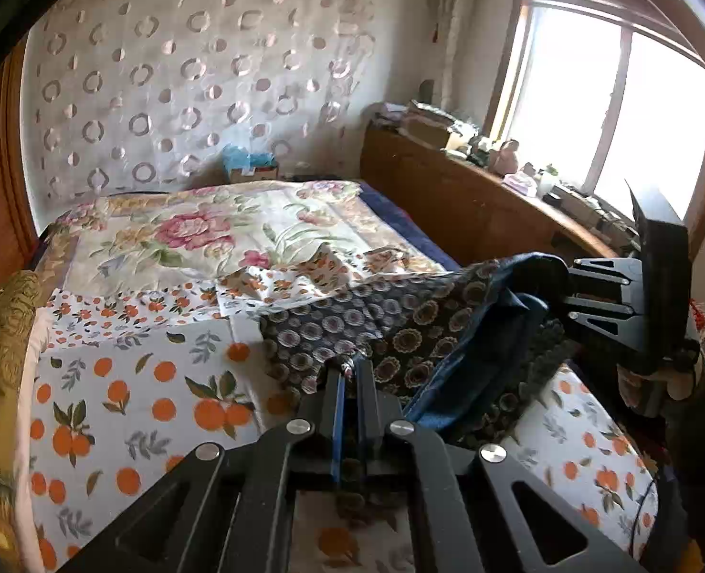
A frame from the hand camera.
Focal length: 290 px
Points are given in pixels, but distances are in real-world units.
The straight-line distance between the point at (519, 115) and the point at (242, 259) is 177 centimeters.
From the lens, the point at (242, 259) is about 76 centimeters away.
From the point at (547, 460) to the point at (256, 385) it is 26 centimeters.
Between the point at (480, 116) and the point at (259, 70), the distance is 137 centimeters.
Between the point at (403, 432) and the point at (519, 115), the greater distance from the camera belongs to the point at (519, 115).
